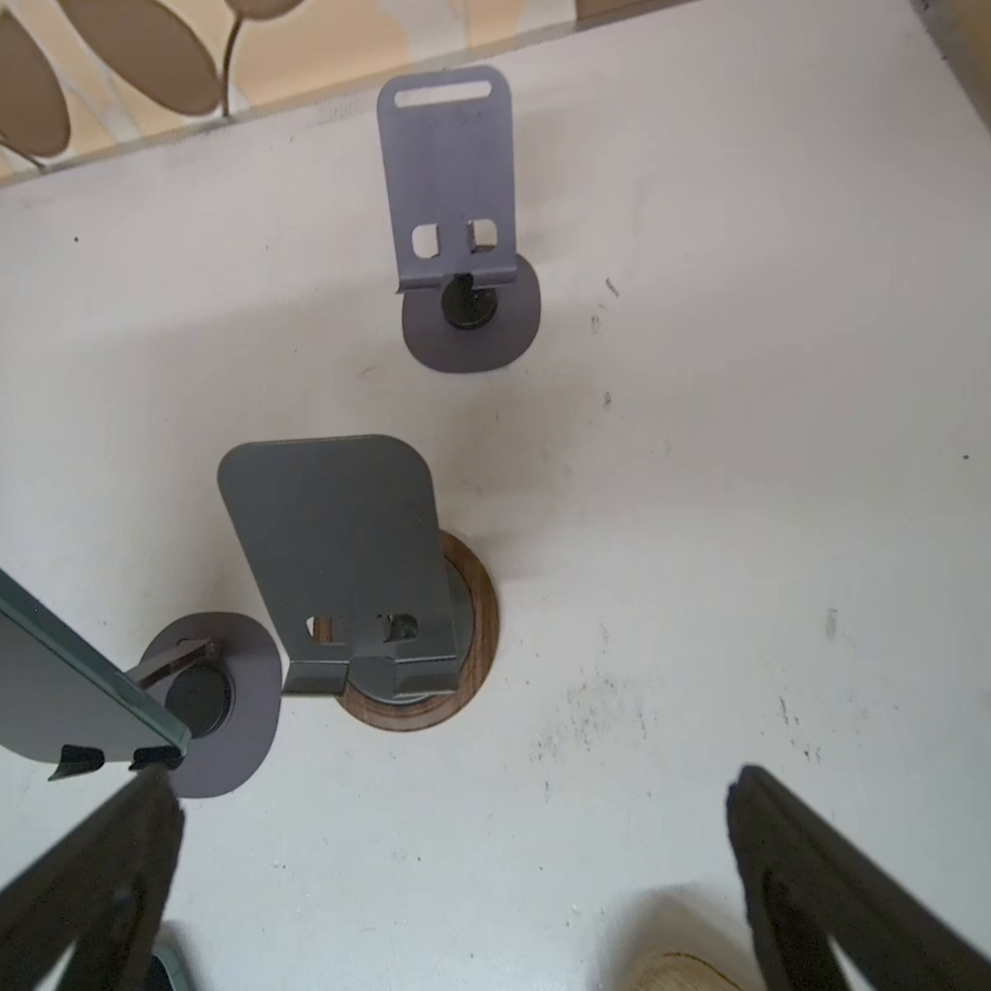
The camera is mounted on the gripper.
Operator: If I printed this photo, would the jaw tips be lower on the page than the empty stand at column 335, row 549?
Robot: yes
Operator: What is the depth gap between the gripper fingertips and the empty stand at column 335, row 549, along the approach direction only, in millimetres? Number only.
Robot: 93
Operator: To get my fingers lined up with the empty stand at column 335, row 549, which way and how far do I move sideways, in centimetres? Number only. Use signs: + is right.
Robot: -3.7
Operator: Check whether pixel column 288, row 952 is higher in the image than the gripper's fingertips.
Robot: no
